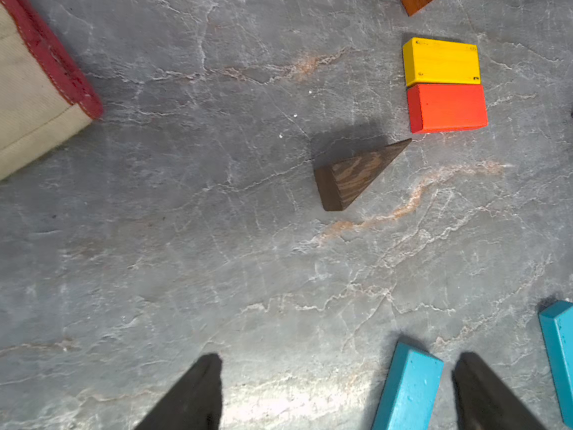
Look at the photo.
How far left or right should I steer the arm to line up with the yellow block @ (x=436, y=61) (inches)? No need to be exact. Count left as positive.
-3

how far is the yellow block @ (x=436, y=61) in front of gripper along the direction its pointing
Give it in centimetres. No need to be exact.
19

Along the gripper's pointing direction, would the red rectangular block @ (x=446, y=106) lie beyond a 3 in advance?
yes

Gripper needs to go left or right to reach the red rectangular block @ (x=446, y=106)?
right

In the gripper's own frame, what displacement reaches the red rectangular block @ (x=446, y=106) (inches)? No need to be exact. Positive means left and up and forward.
[-3, 1, 7]

